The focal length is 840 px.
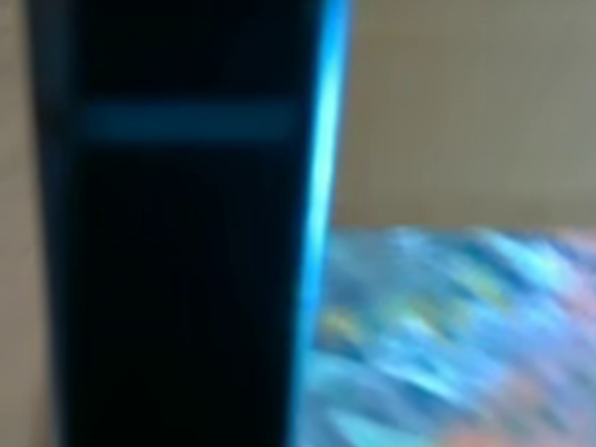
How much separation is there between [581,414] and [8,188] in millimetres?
817

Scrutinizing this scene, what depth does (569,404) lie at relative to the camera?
3.222 ft

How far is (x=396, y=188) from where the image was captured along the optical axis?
0.92 meters

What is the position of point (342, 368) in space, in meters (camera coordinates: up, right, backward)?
(-0.168, 0.048, -1.014)

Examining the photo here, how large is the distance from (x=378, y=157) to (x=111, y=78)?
870 millimetres

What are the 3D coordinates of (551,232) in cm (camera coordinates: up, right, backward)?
(-0.7, 25.8, -91.6)

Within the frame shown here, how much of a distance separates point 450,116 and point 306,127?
0.85m

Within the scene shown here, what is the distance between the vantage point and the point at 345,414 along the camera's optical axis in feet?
3.40

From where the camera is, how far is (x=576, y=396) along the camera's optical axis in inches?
38.54

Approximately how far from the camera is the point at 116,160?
4.6cm

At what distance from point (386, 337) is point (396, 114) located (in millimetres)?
263

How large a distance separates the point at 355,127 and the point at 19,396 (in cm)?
61.5

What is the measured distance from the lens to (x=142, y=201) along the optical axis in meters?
0.05

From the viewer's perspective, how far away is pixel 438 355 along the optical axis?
3.238 feet

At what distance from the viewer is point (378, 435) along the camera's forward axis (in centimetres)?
103.7

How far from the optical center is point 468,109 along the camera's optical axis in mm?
877

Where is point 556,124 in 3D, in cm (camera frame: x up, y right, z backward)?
(10.1, 25.4, -87.4)

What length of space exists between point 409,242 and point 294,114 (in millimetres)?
903
